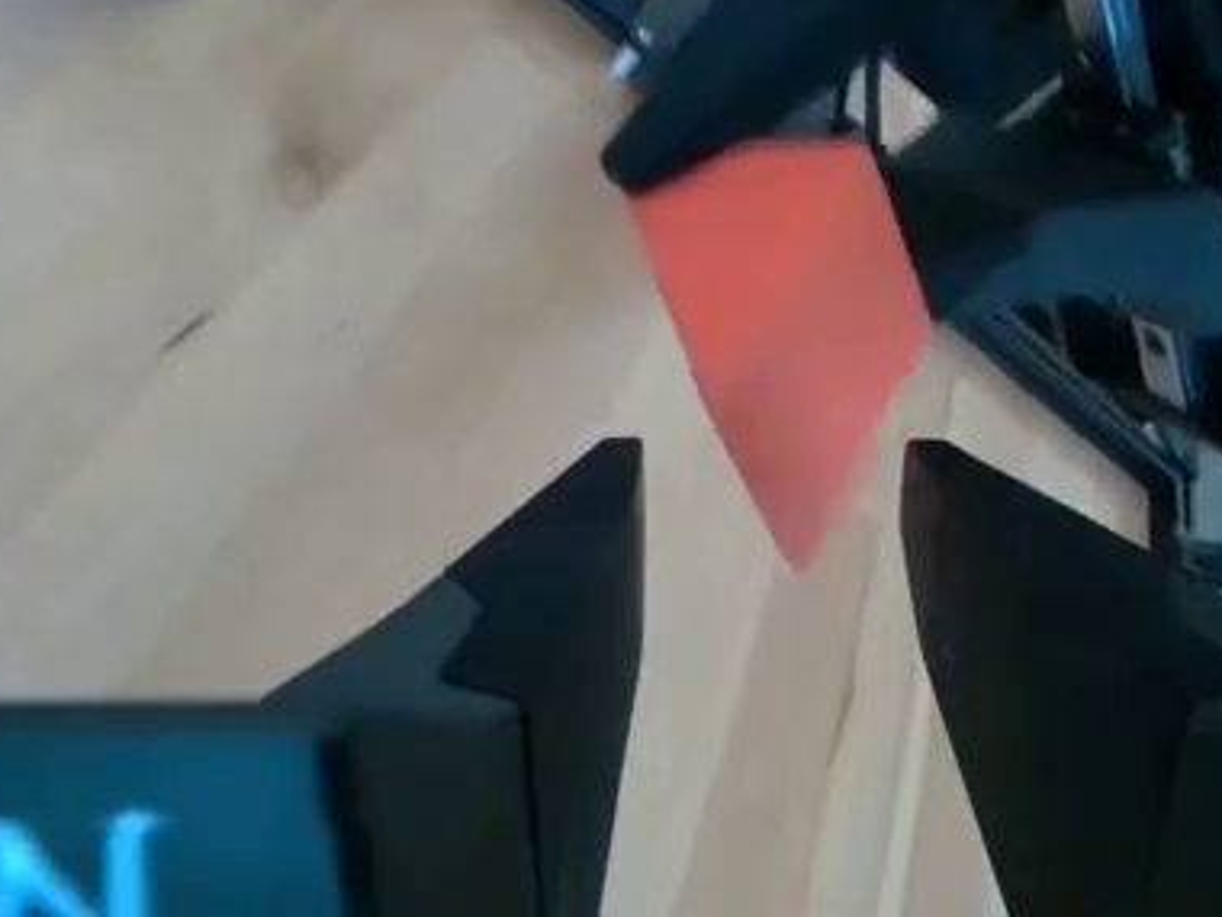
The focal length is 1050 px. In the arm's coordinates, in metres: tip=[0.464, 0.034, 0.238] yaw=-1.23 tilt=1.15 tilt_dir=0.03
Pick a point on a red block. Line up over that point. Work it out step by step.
Red block: pixel (776, 252)
Where the gripper would land: (166, 911)
Offset right in the image: about -0.001 m
Offset up in the image: about 0.032 m
Image right, in the arm's axes = (cos(yaw), sin(yaw)) = (cos(-1.23), sin(-1.23)) = (0.334, -0.942)
Image up, in the arm's axes = (-sin(yaw), cos(yaw)) = (0.942, 0.334)
Move = offset right * image right + offset up * image up = -0.001 * (0.334, -0.942) + 0.032 * (0.942, 0.334) = (0.030, 0.012) m
Target = tip + move = (0.464, 0.034) + (0.030, 0.012) = (0.494, 0.046) m
Length of the move = sqrt(0.030^2 + 0.012^2) = 0.032 m
Already lined up (within 0.02 m)? 0.032 >= 0.02, so no
